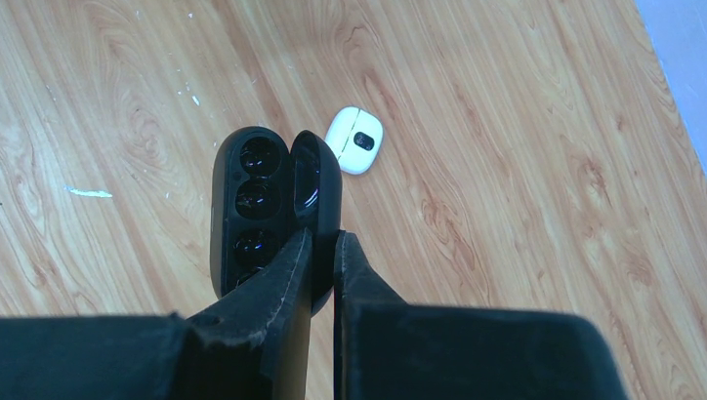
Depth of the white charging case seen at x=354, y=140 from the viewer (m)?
0.344 meters

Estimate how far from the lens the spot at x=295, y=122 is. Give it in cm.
35.4 centimeters

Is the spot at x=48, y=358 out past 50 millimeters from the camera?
No

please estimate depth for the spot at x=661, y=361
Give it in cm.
46.9 centimeters

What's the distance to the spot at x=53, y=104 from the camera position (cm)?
29.7 centimeters

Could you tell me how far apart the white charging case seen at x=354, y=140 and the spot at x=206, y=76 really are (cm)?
13.1 centimeters

